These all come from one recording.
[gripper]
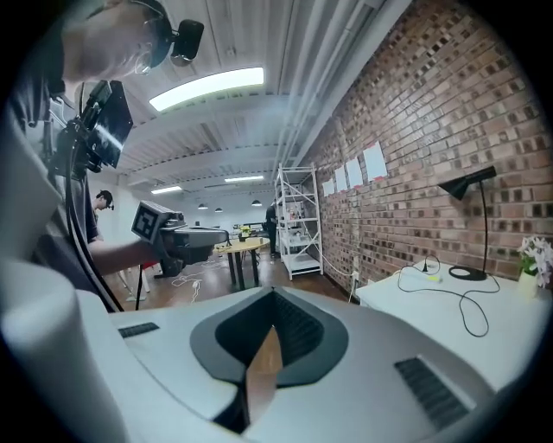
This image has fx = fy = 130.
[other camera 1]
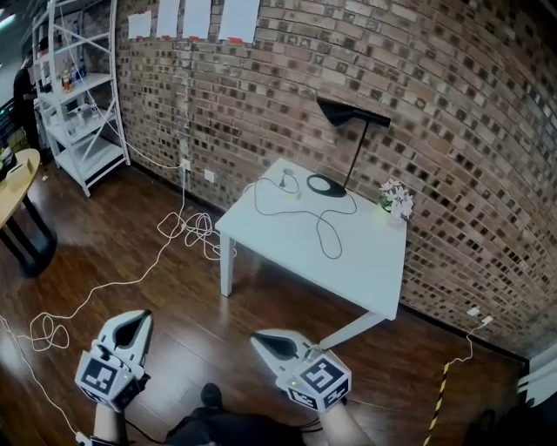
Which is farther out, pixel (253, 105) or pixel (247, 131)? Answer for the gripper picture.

Pixel (247, 131).

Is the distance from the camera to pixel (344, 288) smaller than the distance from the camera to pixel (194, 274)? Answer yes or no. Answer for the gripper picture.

Yes.

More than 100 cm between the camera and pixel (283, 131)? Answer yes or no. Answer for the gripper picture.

Yes.

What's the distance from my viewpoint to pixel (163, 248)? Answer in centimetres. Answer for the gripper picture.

20 cm.

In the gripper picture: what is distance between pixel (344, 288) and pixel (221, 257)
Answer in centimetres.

335 cm.

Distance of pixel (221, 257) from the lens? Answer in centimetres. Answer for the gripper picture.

368 cm.

